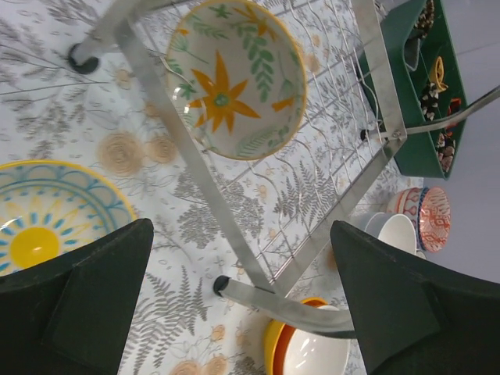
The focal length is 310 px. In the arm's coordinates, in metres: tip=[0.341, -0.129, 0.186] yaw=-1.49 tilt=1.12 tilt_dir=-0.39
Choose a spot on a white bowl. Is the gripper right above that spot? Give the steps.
White bowl: pixel (393, 228)
Where the gripper would land: (116, 217)
Offset right in the picture ≈ 0.384 m
Offset up in the picture ≈ -0.024 m
Picture right, in the arm's axes = (cos(yaw), sin(yaw)) = (cos(-1.49), sin(-1.49)) = (0.081, -0.997)
Picture up, in the arm's axes = (-sin(yaw), cos(yaw)) = (0.997, 0.081)
Move = offset right * picture right + offset up * picture up = 0.384 * (0.081, -0.997) + (-0.024) * (0.997, 0.081) = (0.007, -0.385) m
Goal = tip + move = (0.341, -0.129) + (0.007, -0.385) = (0.348, -0.514) m
Length of the move = sqrt(0.007^2 + (-0.385)^2) = 0.385 m
Lined up (within 0.02 m)? 0.385 >= 0.02, so no
